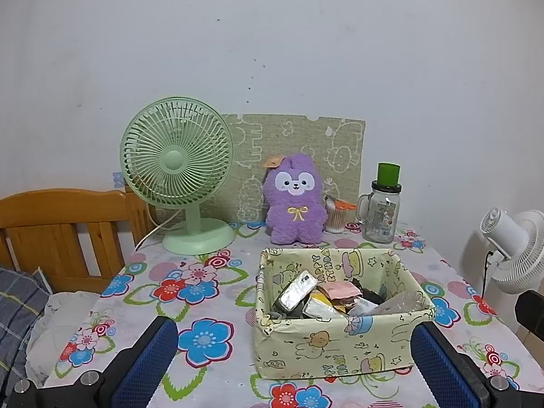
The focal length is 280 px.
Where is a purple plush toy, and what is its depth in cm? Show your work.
Pixel: (296, 217)
Edge pixels: (269, 203), (320, 197)
Apparent size = √((320 − 269)² + (203 − 197)²) = 51 px
True size ≈ 11.8 cm
Depth = focal length × true size ÷ apparent size = 280 × 11.8 ÷ 51 = 64.8 cm
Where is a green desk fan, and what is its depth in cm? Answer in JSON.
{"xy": [177, 151], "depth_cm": 43.8}
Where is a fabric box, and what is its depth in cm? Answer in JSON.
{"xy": [336, 347], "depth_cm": 27.2}
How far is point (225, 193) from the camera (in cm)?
71.6
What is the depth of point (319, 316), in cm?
30.0
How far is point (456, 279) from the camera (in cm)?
50.9
